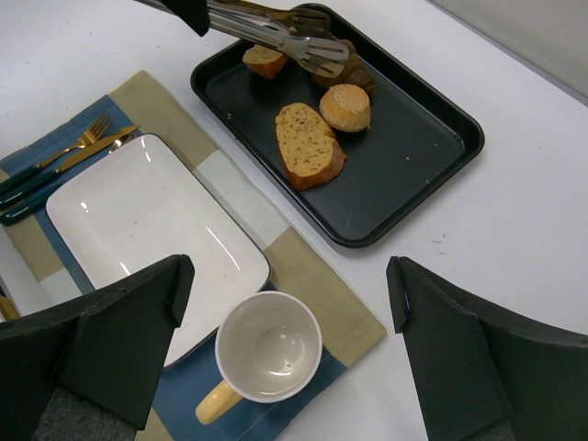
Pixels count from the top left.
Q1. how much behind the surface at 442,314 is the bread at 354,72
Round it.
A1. ~0.38 m.

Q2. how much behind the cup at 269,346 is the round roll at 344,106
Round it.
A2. ~0.08 m.

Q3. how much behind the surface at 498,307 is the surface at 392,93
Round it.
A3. ~0.40 m.

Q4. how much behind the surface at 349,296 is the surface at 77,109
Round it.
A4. ~0.12 m.

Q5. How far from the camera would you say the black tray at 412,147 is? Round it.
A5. ~0.45 m.

